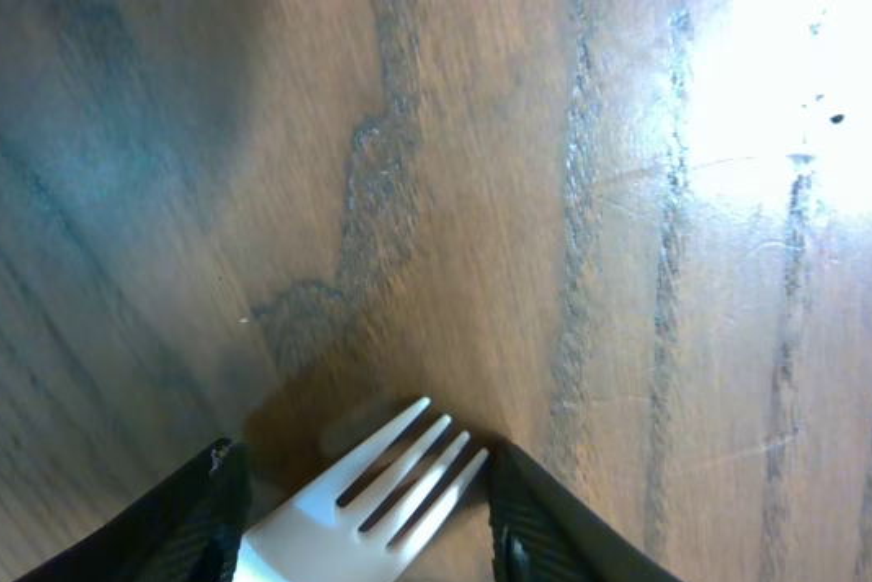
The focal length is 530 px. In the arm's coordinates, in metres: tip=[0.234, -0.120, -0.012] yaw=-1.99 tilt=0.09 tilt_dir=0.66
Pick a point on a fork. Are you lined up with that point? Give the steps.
Fork: at (307, 550)
Where the gripper would land: (361, 486)
Gap right in the picture ≈ -0.008 m
Gap up in the picture ≈ -0.008 m
Picture right, in the arm's axes = (cos(yaw), sin(yaw)) = (cos(-1.99), sin(-1.99)) = (-0.407, -0.913)
Picture up, in the arm's axes = (-sin(yaw), cos(yaw)) = (0.913, -0.407)
Move = gap right · picture right + gap up · picture up = -0.008 · (-0.407, -0.913) + (-0.008) · (0.913, -0.407) = (-0.004, 0.011) m
Goal = tip + move = (0.234, -0.120) + (-0.004, 0.011) = (0.230, -0.109) m
Distance to move = √((-0.004)² + 0.011²) = 0.012 m
Lined up (within 0.02 m)? 0.012 < 0.02, so yes
